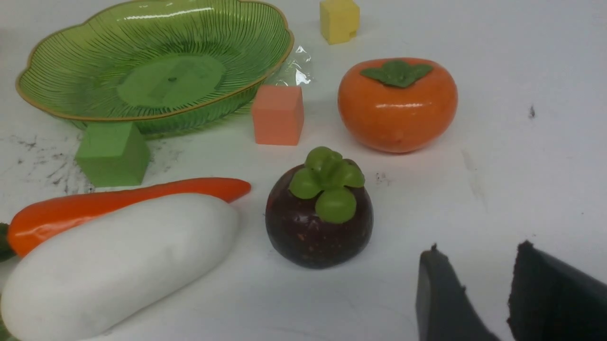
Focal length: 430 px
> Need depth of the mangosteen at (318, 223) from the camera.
Roughly 0.225 metres.
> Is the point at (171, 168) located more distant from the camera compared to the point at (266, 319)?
Yes.
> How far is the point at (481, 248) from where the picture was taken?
Roughly 0.263 metres.
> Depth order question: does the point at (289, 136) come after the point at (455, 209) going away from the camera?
Yes.
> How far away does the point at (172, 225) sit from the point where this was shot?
Roughly 0.231 metres.
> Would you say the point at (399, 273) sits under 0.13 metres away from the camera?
No.
